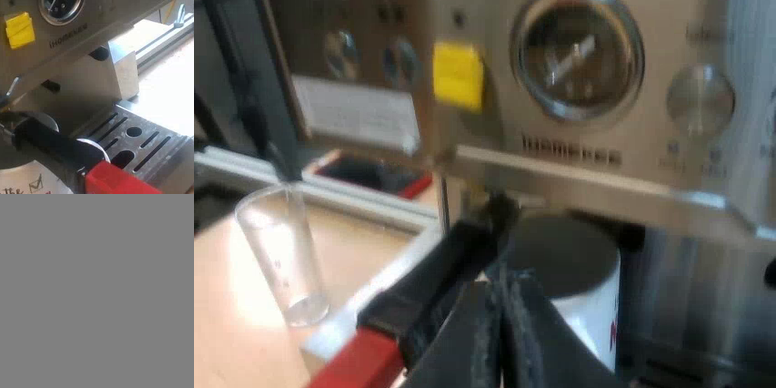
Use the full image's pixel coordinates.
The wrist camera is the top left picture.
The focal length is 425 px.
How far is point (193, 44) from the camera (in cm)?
77.7
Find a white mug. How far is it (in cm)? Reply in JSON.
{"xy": [6, 178], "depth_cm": 34.5}
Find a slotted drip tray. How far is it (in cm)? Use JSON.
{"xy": [157, 147], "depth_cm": 47.5}
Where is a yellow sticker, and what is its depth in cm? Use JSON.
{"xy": [20, 30], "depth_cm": 27.8}
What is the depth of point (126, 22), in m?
0.363
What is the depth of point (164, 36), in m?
0.767
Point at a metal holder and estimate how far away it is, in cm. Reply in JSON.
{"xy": [59, 147], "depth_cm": 28.3}
